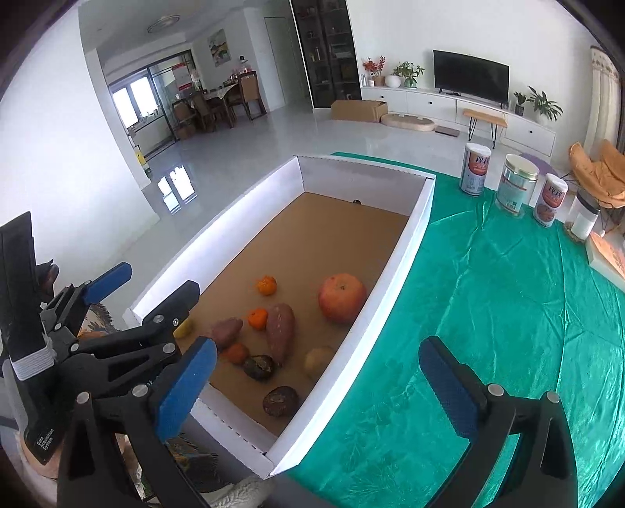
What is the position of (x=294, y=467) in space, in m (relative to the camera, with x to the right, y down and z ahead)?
(-0.025, 0.237, 0.214)

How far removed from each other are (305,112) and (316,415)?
3839mm

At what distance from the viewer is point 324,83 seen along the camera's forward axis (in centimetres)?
253.4

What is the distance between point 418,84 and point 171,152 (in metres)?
3.964

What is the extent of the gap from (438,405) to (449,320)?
123 millimetres

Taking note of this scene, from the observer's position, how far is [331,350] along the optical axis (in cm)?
27.4

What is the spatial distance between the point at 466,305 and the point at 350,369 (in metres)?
0.217

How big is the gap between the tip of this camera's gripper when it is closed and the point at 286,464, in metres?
0.154

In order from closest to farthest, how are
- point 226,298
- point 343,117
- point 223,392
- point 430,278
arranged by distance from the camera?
point 223,392 < point 430,278 < point 226,298 < point 343,117

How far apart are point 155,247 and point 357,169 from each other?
164.7 cm

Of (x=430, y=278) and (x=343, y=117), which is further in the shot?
(x=343, y=117)

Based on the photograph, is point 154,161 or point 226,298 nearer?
point 226,298

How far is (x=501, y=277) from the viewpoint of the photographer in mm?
324

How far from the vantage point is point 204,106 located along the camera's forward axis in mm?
3174

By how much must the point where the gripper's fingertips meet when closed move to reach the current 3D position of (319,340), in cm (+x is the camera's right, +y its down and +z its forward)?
(0.3, 6.2, 19.0)

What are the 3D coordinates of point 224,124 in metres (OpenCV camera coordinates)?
(-1.681, -2.645, 3.609)

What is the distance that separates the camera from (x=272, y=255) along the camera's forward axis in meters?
0.439

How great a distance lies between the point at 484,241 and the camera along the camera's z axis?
38.1 cm

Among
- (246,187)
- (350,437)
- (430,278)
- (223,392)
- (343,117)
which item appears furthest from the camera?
(343,117)

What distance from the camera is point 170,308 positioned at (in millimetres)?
125

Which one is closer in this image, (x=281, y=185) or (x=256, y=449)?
(x=256, y=449)

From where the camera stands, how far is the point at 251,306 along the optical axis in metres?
0.373

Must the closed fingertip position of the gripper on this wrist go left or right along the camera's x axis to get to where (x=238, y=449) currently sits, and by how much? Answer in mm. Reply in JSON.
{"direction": "left", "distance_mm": 69}

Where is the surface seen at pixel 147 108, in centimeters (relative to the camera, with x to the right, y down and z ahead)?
(-349.3, -331.3, 319.7)

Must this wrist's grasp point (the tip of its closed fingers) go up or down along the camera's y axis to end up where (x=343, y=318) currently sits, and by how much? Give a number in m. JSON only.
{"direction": "down", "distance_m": 0.028}

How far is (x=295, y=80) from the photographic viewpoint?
3.540 meters

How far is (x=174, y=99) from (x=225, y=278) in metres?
5.517
